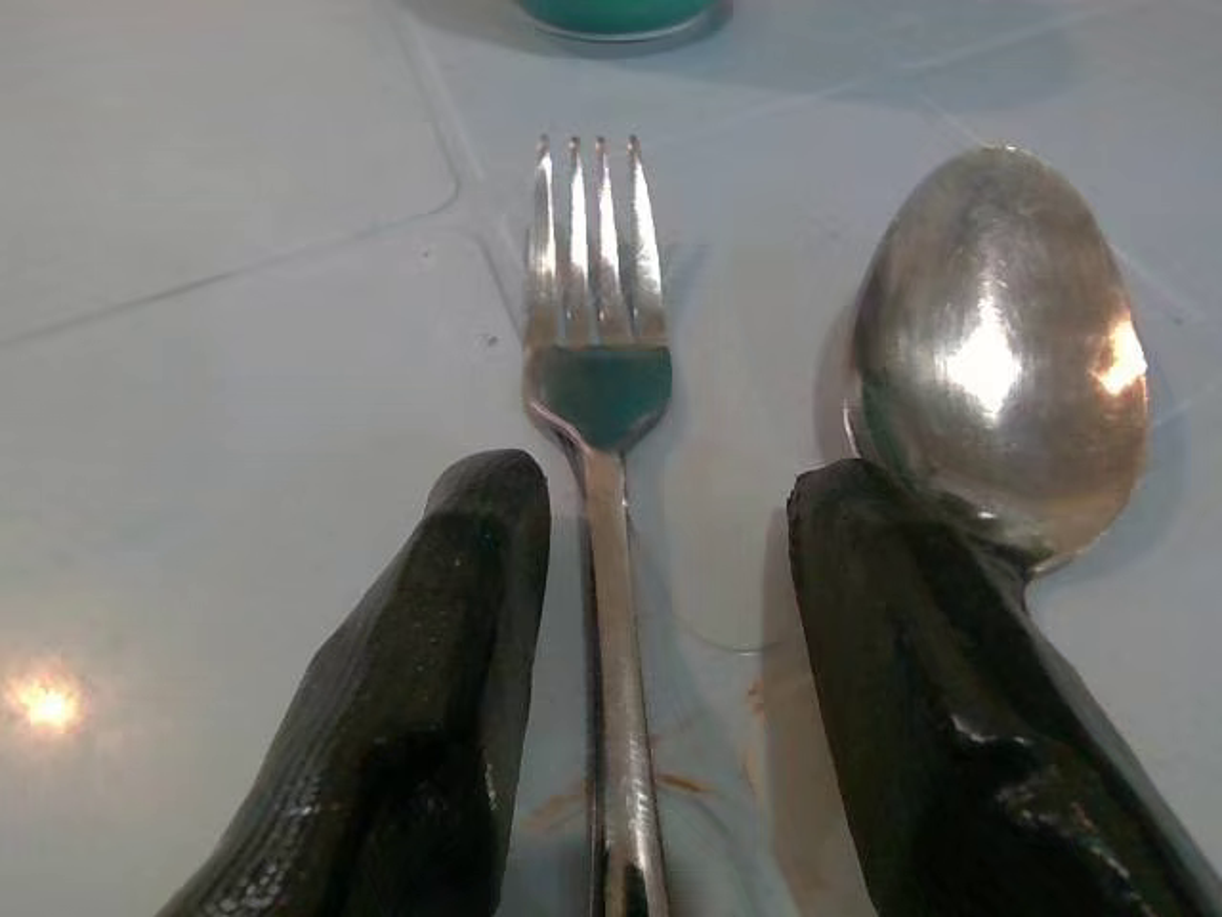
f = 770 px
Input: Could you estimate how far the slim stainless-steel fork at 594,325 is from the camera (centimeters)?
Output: About 12.6 centimeters.
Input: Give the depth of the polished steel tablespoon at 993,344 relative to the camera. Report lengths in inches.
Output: The polished steel tablespoon at 993,344 sits about 4.0 inches away.
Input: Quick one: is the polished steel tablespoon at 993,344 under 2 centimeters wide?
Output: No
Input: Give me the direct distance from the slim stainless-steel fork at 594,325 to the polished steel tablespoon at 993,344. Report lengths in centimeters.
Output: ~5.9 centimeters
